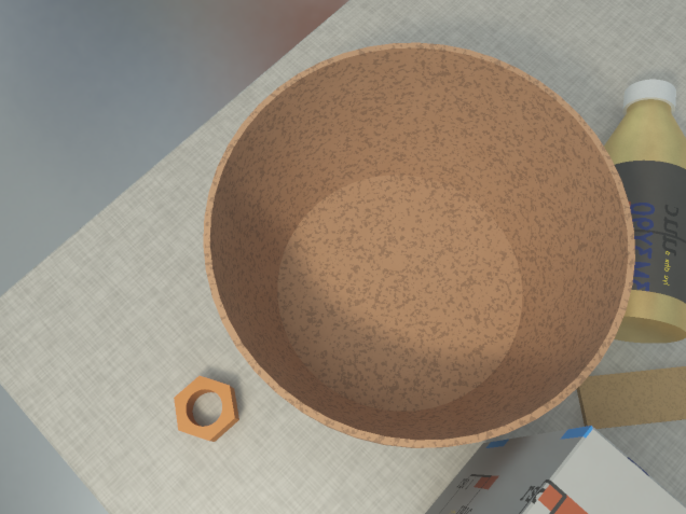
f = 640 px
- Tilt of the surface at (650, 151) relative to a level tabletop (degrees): 16
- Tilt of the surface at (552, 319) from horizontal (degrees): 75
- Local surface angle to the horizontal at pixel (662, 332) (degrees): 90
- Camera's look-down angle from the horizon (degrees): 72
